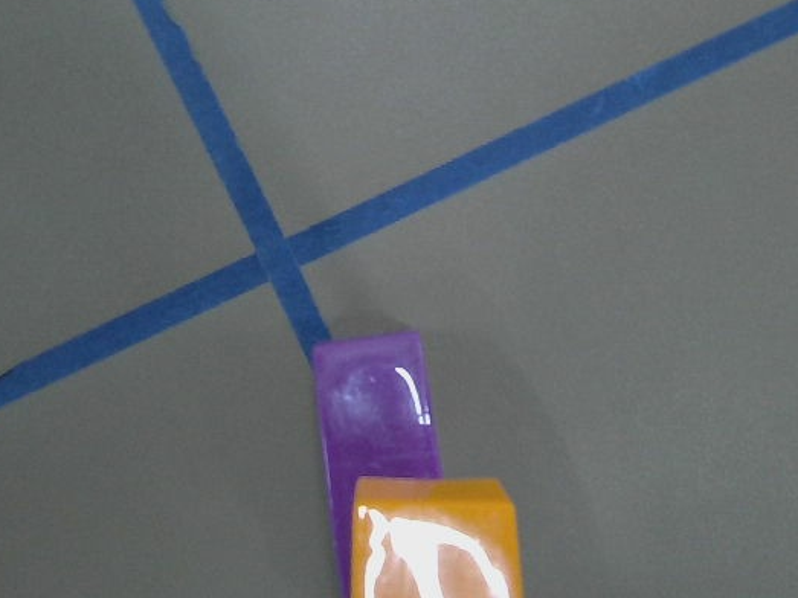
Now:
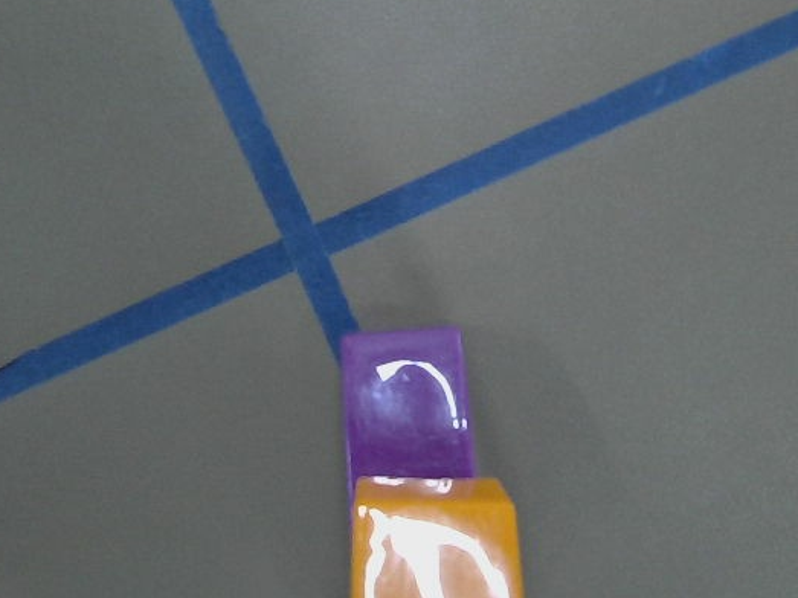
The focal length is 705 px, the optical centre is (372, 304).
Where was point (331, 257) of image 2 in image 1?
[303, 268]
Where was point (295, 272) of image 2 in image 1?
[269, 283]
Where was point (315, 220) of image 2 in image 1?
[286, 234]
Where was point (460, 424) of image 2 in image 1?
[424, 420]
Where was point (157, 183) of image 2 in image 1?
[140, 204]
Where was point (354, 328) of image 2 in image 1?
[326, 335]
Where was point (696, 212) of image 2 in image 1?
[633, 220]
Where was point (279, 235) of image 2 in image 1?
[254, 249]
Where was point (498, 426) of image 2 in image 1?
[458, 419]
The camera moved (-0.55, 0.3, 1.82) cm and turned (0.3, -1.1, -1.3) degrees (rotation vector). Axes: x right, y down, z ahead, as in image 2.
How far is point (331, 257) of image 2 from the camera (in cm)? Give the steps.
Match in image 1: (303, 268)
Lens distortion: small
With the camera's turn undone = (303, 268) rotated by (-0.3, 1.1, 1.3) degrees = (317, 270)
Disparity in x = 317 - 331 = -14 px
Pixels from centre = 317 - 372 = -55 px
Depth = (focal length * move right - pixels from centre * move ahead) / disparity = (705 * (-0.55) - (-55) * 1.82) / (-14) = (-387.75 - (-100.1)) / (-14) = -287.65 / (-14) = 20.5 cm
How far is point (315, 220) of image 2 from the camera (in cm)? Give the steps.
Match in image 1: (286, 234)
Lens distortion: small
With the camera's turn undone = (286, 234) rotated by (-0.3, 1.1, 1.3) degrees = (301, 236)
Disparity in y = 236 - 220 = 16 px
Pixels from centre = 236 - 304 = -68 px
Depth = (focal length * move down - pixels from centre * move ahead) / disparity = (705 * 0.3 - (-68) * 1.82) / 16 = (211.5 - (-123.76)) / 16 = 335.26 / 16 = 21.0 cm
